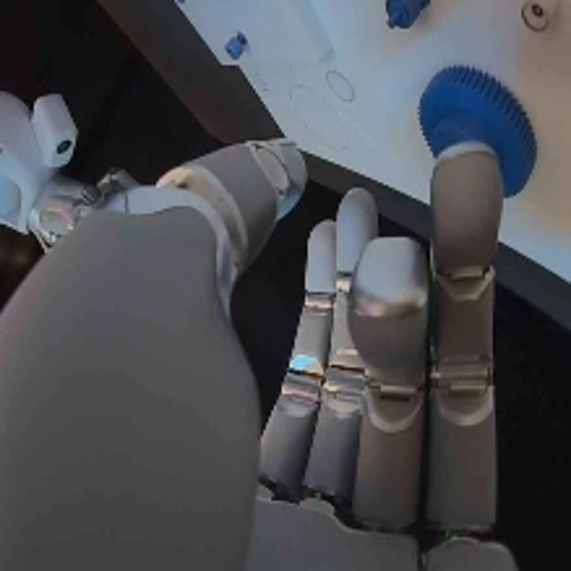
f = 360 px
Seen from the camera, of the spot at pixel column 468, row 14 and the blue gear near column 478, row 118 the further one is the blue gear near column 478, row 118.
